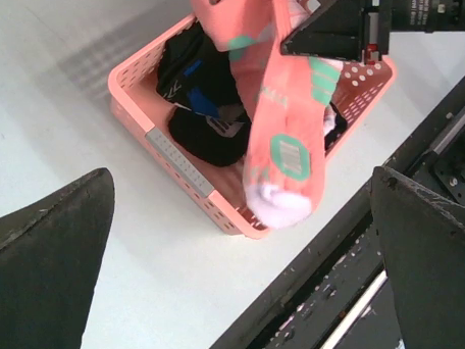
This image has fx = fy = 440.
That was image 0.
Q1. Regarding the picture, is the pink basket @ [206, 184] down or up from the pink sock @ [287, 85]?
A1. down

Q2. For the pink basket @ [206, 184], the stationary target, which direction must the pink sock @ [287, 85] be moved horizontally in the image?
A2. left

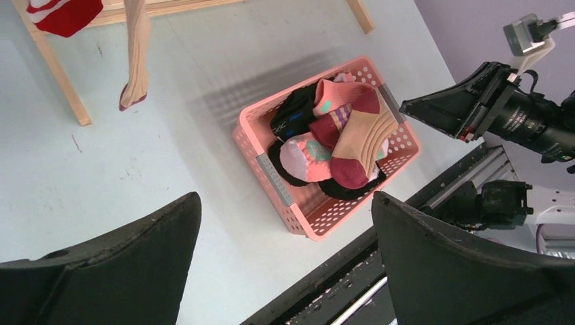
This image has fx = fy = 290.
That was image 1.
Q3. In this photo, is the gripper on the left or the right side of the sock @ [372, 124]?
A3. left

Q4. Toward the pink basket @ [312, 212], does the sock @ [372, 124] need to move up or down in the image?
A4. down

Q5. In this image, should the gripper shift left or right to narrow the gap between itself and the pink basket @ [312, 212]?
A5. right

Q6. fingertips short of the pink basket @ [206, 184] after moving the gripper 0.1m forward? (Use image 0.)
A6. yes

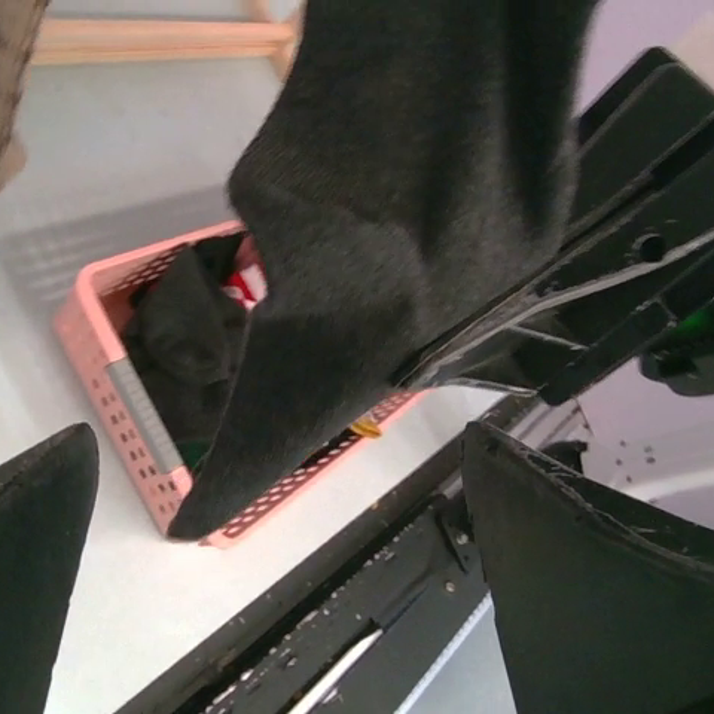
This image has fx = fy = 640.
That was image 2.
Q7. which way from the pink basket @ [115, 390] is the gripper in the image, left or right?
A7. right

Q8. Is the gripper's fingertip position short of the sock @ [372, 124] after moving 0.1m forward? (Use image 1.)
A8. yes

